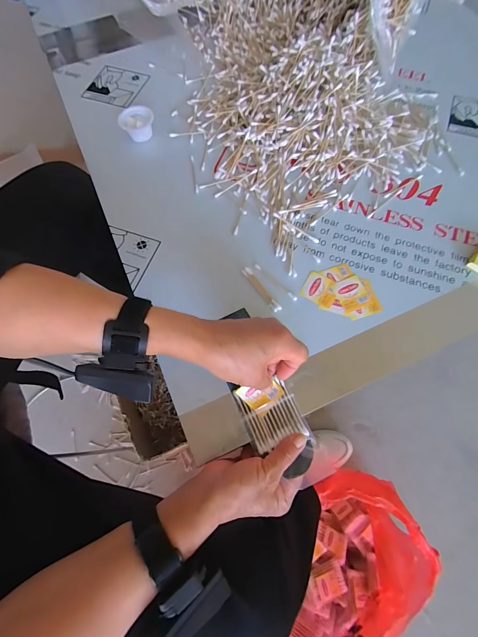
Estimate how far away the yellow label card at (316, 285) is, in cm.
39.5
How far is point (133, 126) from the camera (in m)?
0.471
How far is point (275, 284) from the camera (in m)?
0.397
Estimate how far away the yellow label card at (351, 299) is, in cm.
39.3
